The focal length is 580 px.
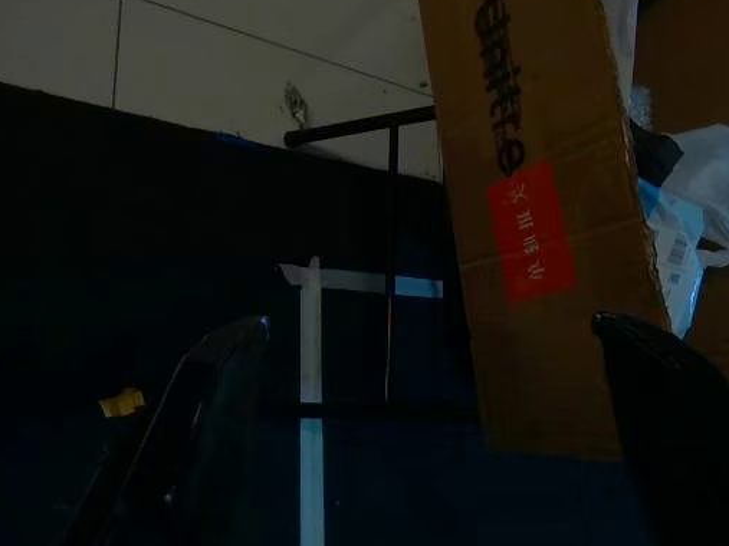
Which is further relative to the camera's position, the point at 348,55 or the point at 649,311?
the point at 348,55

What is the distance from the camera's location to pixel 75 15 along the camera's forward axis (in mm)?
785

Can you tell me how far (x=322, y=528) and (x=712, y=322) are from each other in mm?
565

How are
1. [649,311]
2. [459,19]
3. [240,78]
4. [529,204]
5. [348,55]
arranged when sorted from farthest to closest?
[348,55], [240,78], [459,19], [529,204], [649,311]

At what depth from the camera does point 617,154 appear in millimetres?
381

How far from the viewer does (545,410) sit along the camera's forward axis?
0.449m

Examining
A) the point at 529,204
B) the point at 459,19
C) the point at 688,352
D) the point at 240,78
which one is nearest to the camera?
the point at 688,352

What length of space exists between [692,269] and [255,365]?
1.700 feet

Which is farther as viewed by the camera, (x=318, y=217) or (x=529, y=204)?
(x=318, y=217)

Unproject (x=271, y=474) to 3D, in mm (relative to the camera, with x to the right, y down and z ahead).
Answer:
(-126, 273, 795)

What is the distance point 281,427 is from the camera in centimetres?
81.6

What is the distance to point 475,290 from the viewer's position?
506 millimetres

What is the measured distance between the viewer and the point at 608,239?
1.283 ft

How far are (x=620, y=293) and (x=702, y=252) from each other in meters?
0.266

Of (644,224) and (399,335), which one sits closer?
(644,224)

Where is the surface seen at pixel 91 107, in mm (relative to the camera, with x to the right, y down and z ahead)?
(-364, -222, 773)

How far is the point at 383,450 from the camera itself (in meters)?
0.886

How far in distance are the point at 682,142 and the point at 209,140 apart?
0.623 metres

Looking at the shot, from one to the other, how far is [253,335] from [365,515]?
32.51 inches

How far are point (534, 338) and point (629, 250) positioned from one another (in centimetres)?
10.8

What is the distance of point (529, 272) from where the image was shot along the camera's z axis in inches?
17.81

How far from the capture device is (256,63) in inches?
36.05

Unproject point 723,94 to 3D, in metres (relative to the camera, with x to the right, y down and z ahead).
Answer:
(0.384, -0.191, 0.594)
